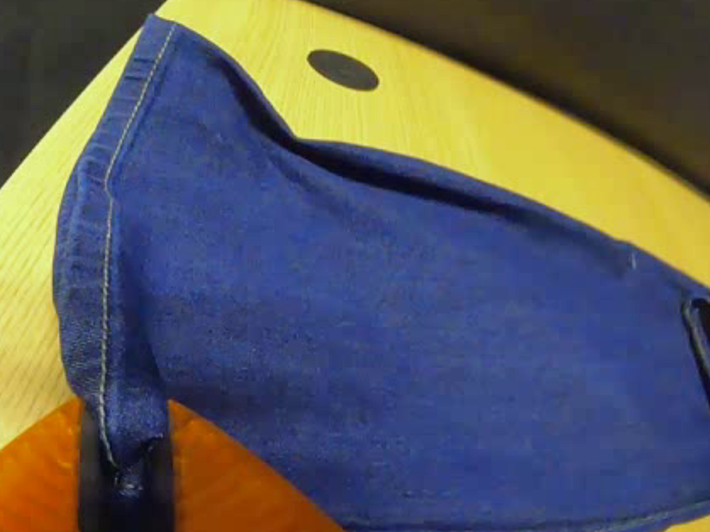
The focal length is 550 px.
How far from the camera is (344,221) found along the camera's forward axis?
230mm

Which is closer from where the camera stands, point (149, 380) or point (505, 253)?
point (149, 380)

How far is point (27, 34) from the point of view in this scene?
0.371 m

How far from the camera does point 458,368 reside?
211mm

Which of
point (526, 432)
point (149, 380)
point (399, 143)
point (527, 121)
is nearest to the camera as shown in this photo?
point (149, 380)

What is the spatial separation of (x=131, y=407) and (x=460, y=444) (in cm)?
11.9

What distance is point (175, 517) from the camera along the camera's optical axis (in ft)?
0.285

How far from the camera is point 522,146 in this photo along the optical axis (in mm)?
394

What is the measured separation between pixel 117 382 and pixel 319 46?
0.313m

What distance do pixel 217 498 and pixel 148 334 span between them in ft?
0.253

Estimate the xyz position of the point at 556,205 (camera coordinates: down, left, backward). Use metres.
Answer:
(-0.040, -0.143, -0.356)

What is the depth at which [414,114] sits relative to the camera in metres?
0.348

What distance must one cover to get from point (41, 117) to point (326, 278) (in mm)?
400

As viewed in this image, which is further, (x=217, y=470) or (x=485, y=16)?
(x=485, y=16)

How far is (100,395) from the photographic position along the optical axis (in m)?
0.126

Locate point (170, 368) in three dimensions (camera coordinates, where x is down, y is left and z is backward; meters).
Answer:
(0.036, 0.054, -0.155)

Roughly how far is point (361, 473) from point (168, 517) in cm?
8.7

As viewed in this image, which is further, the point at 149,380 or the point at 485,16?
the point at 485,16

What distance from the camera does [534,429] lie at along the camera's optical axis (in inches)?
8.24

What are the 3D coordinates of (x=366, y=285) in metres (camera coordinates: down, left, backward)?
(0.009, -0.005, -0.215)

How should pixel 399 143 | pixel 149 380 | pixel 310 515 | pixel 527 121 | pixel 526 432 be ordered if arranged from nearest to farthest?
pixel 310 515
pixel 149 380
pixel 526 432
pixel 399 143
pixel 527 121

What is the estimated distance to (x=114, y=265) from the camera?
0.161 metres

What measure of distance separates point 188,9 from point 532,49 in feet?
1.002
